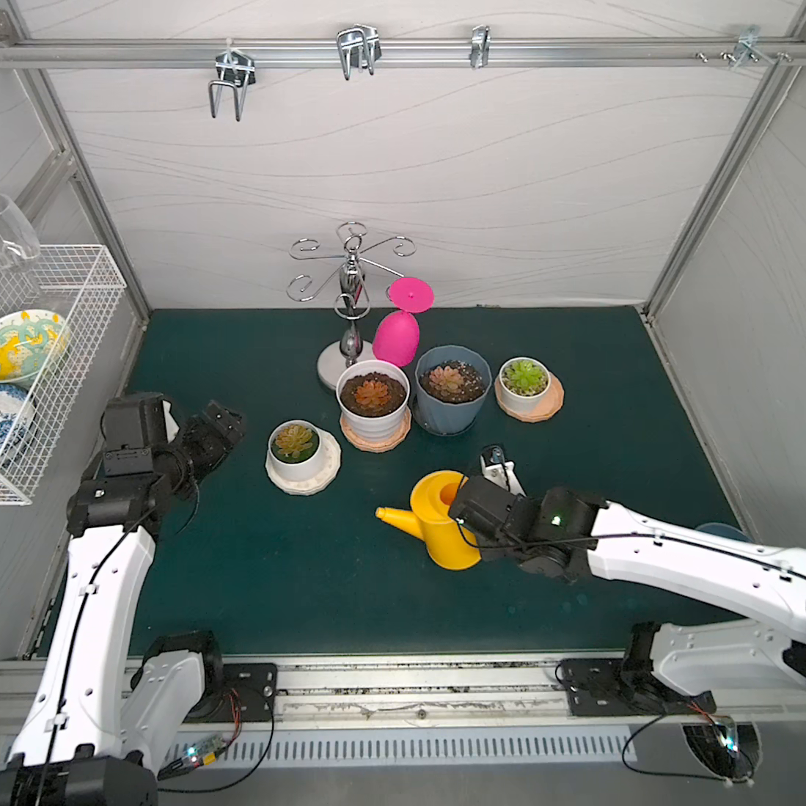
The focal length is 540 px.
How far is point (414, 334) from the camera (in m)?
0.964
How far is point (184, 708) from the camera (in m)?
0.598
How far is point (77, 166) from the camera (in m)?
0.960
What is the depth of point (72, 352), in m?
0.683
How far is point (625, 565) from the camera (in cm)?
51.2
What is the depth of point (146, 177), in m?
1.005
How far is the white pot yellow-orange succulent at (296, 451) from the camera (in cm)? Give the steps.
Real size ≈ 9.8 cm
Opposite edges: (268, 451), (324, 451)
Size in the image = 324 - 268 = 56 px
Depth = focal length · real size / size in the image = 540 · 9.8 / 56 = 94.5 cm
